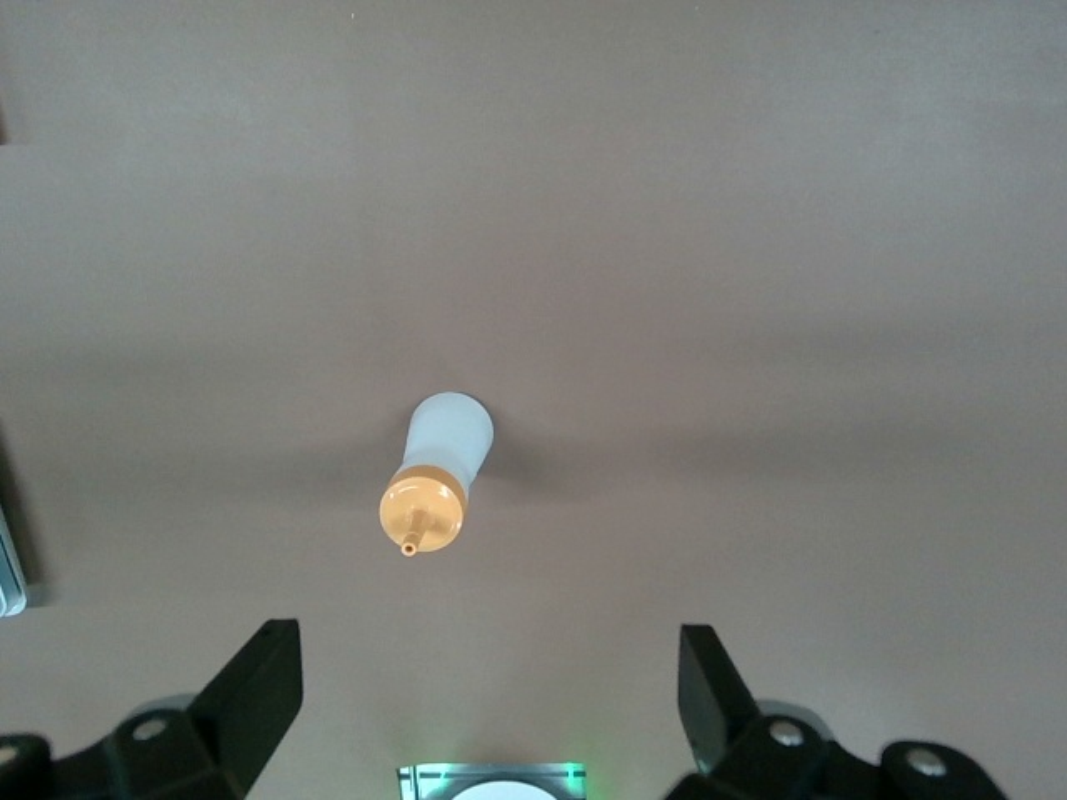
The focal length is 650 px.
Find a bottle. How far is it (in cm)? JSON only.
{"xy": [450, 434], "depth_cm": 47.3}
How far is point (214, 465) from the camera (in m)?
0.565
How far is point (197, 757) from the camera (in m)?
0.102
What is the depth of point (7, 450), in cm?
56.1
